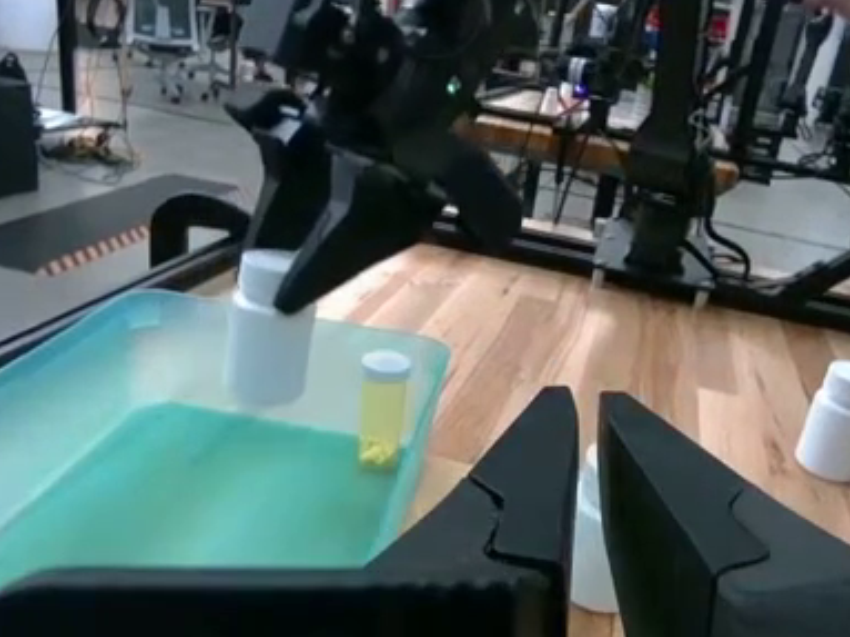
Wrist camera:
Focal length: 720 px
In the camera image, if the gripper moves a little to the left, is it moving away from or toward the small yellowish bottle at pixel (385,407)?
toward
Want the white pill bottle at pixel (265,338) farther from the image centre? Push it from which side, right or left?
right
